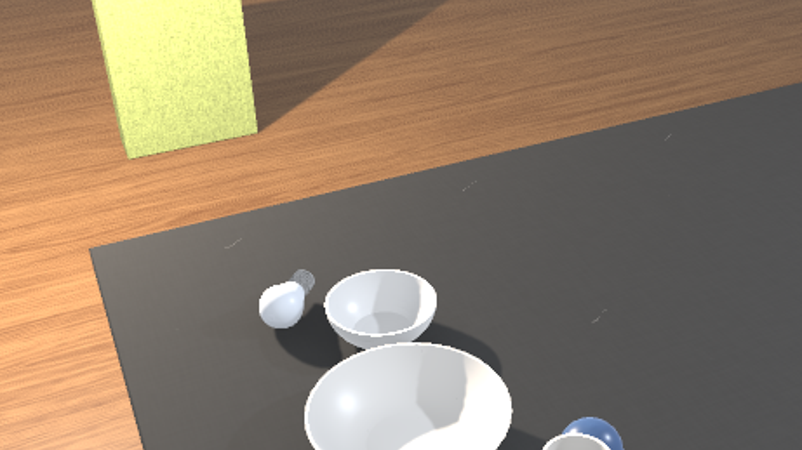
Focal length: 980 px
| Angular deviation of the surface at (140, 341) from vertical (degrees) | 90° |
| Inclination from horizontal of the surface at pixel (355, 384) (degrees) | 49° |
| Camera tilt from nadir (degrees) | 58° |
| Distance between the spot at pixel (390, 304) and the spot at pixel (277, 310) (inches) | 5 in |
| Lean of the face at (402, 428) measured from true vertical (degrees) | 90° |
